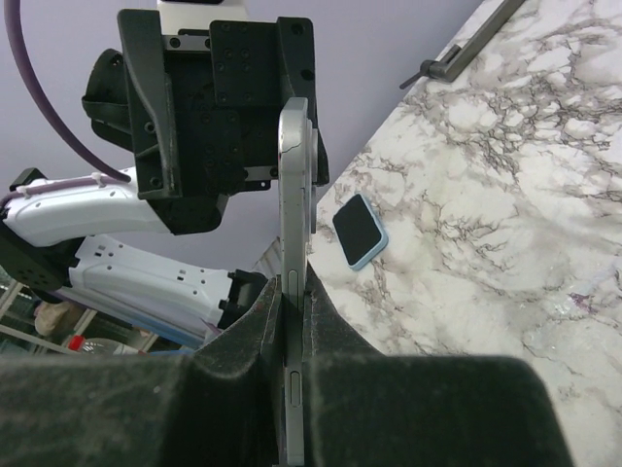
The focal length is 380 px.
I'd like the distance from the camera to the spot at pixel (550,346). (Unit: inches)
The depth is 13.0 inches.

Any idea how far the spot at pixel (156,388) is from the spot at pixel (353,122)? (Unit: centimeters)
Estimated: 79.1 centimeters.

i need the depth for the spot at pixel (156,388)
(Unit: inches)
Somewhere near 1.4 inches.

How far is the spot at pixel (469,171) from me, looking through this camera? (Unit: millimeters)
The depth is 513 millimeters.

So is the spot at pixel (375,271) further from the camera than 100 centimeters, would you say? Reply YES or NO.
NO

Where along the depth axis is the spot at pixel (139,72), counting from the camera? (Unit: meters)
0.187 meters, roughly.

